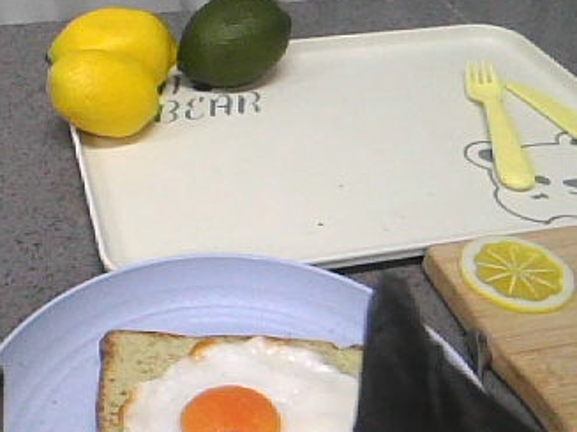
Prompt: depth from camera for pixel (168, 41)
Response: It's roughly 23.8 inches from the lens.

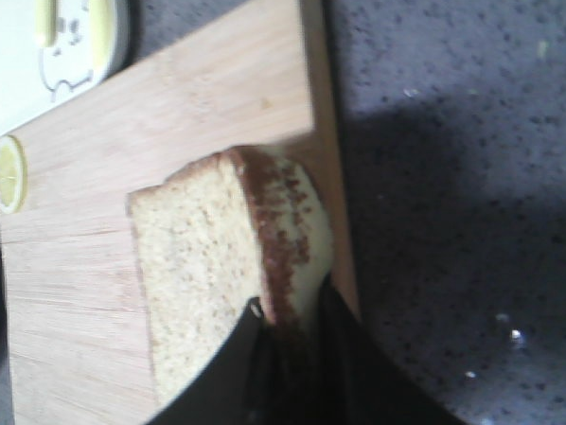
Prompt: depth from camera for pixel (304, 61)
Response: It's roughly 6.8 inches from the lens.

